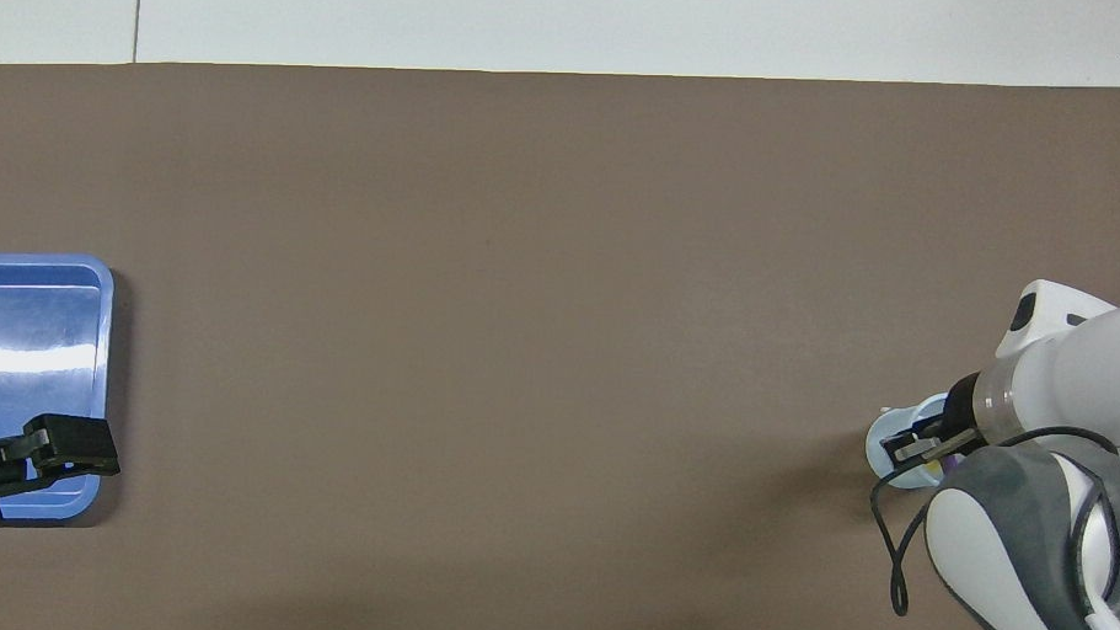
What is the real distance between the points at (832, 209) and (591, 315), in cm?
29.3
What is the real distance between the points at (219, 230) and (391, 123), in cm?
22.1
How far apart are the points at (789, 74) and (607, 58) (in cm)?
20.4
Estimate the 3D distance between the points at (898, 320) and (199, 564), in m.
0.773
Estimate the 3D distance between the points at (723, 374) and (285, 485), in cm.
47.2
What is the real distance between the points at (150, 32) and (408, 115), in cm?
30.1
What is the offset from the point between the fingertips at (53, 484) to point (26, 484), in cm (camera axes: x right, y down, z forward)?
2.4, -0.8, -7.9
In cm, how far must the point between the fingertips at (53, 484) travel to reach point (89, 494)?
25.4
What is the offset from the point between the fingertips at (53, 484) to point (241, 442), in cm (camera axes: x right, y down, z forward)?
5.8, -1.6, 26.4
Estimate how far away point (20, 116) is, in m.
0.925
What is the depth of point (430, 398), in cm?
88.4
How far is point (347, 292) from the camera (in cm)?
89.8
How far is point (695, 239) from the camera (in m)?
0.918
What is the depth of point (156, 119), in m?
0.924
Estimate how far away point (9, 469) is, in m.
0.502
